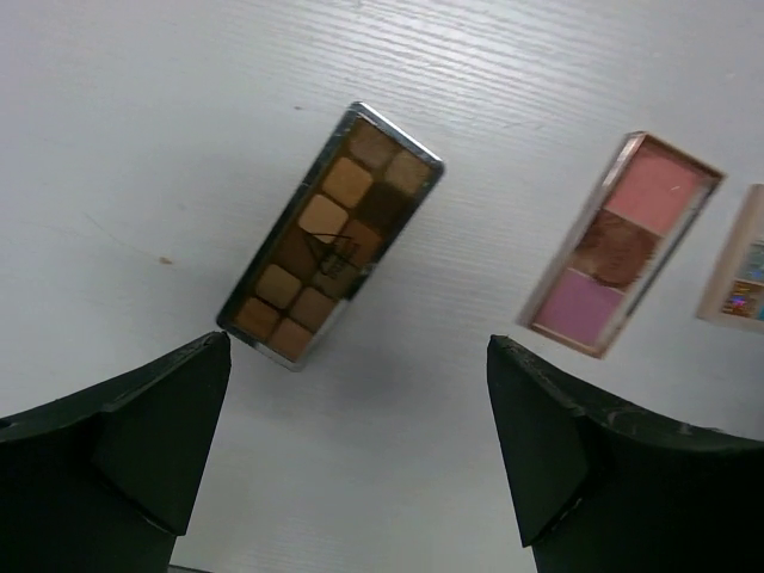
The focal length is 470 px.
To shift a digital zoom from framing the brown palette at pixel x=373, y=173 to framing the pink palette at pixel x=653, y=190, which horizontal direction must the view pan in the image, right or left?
right
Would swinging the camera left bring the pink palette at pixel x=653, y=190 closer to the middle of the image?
no
